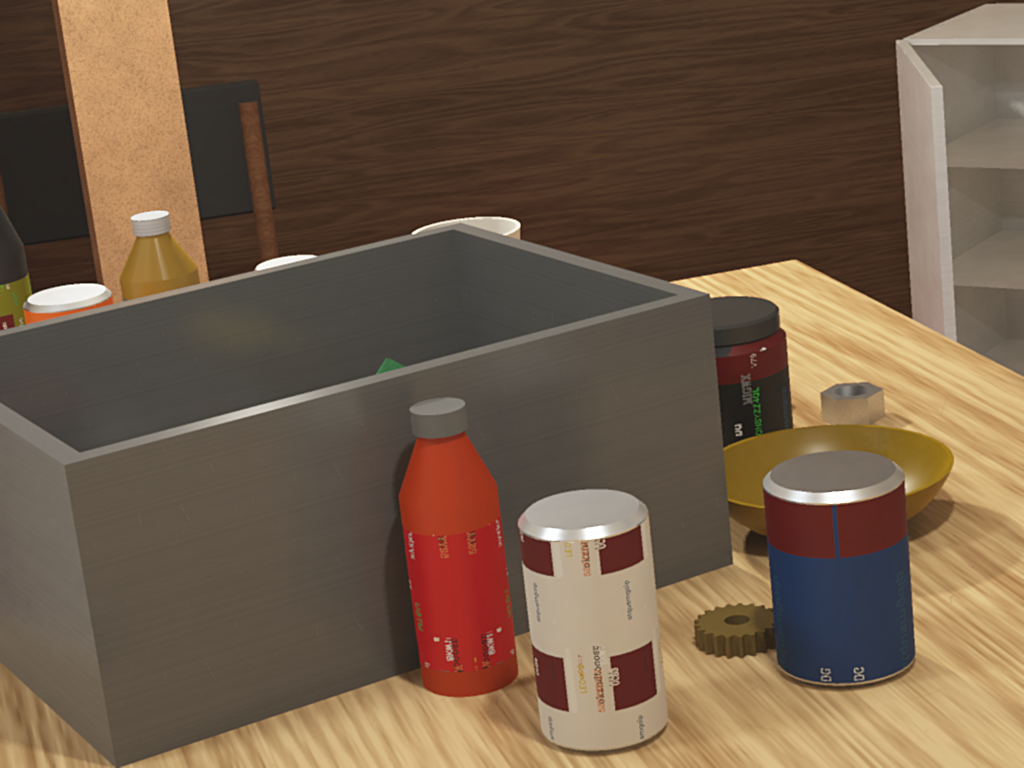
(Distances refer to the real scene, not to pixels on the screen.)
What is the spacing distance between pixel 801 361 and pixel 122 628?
73.8 cm

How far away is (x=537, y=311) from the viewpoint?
1.536 m

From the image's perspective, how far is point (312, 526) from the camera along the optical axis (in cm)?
127.3

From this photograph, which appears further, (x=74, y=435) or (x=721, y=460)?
(x=74, y=435)

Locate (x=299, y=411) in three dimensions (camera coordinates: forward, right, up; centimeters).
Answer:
(125.5, -11.3, -1.5)

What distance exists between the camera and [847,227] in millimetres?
4816

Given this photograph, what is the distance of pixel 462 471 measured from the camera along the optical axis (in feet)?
4.114

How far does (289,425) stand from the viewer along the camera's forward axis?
1.254 m

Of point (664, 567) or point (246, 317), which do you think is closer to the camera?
point (664, 567)

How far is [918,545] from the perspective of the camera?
142.2cm

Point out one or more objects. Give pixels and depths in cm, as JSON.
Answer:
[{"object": "can", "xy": [840, 568], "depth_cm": 121.4}]

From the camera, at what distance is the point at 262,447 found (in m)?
1.248

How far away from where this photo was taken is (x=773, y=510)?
4.030 feet

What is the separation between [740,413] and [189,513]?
0.472m

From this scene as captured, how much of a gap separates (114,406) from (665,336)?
1.232ft

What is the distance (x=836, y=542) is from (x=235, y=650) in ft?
1.069

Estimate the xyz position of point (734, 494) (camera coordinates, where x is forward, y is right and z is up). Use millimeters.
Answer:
(1493, 141, -70)

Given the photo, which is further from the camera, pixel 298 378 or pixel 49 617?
pixel 298 378
